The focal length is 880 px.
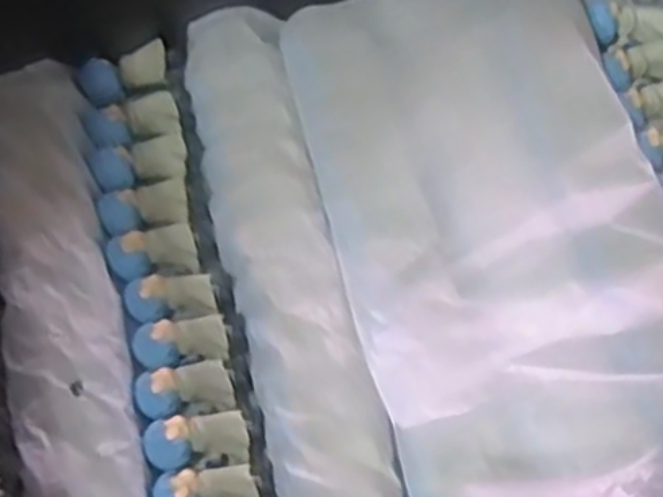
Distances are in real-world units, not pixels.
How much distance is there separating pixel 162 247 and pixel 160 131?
0.080m

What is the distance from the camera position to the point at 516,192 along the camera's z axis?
0.500m

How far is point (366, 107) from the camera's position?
0.538 m

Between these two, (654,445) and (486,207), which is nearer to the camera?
(654,445)

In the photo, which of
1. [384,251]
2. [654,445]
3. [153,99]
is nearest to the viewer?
[654,445]

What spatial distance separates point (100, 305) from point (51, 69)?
167mm

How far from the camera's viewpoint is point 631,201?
1.596 ft

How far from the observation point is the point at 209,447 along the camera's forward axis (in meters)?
0.475

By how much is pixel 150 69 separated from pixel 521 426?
1.034ft

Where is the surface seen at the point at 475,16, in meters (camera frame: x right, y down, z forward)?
(0.089, -0.139, 0.543)

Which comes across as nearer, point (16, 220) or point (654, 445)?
point (654, 445)

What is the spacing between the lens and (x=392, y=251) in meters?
0.495

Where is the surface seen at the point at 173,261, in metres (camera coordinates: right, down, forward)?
(-0.088, 0.009, 0.515)

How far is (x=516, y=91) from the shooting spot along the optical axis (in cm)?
52.4

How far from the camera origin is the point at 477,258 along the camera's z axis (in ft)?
1.600

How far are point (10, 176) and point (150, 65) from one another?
109 millimetres

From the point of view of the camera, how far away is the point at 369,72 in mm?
547

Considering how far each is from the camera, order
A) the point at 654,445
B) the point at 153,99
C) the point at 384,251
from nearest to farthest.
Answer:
the point at 654,445
the point at 384,251
the point at 153,99

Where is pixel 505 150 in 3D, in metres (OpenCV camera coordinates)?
(0.102, -0.056, 0.511)

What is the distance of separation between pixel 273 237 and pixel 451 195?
0.342ft

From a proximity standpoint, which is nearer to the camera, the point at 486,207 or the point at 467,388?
the point at 467,388

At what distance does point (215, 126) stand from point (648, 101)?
0.876ft

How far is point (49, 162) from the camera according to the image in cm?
52.9
